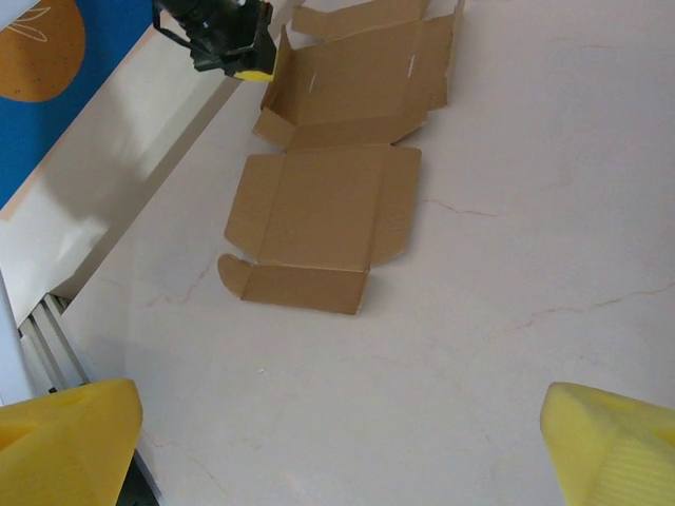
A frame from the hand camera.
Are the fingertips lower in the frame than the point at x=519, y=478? no
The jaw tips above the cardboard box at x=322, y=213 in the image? no
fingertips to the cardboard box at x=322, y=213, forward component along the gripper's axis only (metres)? 0.377 m
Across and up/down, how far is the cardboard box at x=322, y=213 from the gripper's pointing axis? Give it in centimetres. 2.0 cm left, then 10.2 cm down
